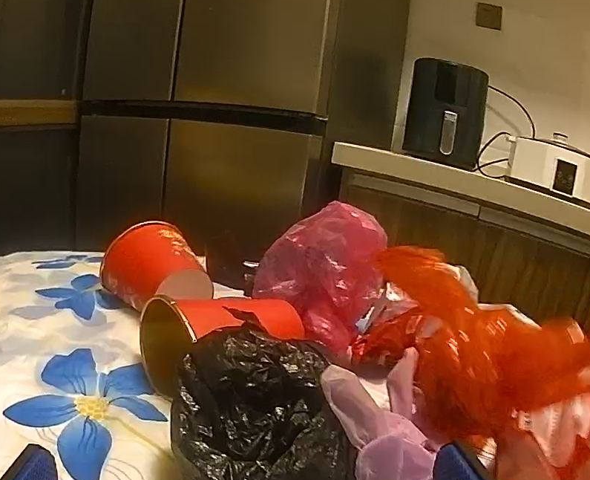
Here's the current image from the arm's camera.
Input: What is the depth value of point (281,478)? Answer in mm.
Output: approx. 146 mm
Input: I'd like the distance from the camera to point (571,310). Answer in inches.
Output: approx. 33.8 in
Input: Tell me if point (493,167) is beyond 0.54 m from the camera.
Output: yes
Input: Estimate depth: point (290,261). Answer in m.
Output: approx. 0.311 m
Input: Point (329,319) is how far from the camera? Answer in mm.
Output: approx. 291 mm
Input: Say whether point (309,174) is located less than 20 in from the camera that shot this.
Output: no
